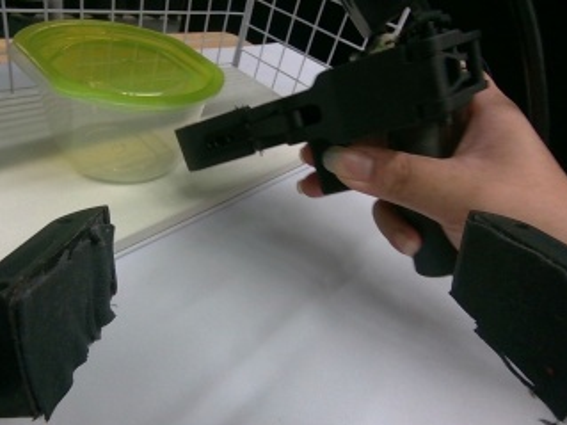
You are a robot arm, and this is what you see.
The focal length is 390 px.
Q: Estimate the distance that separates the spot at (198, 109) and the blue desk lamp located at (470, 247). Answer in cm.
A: no blue desk lamp in view
Q: In this picture, how far from the camera is the container located at (107, 134)? Answer in cm.
A: 19 cm
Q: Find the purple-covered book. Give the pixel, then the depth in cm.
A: not found
Q: which of the spot at (176, 340) and the spot at (96, 79) does the camera see from farther away
A: the spot at (96, 79)
Q: Please verify whether the lens is less than 6.2 cm from the spot at (431, 80).
A: no
